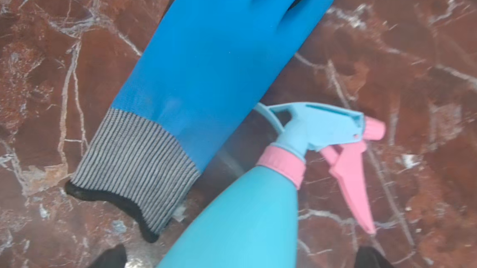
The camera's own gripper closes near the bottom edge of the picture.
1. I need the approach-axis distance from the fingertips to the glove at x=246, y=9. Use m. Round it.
0.14 m.
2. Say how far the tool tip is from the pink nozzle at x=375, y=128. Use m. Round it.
0.15 m.
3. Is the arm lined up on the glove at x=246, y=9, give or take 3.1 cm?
No.
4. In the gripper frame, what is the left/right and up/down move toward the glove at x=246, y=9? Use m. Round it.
Right: 0.01 m; up: 0.05 m.
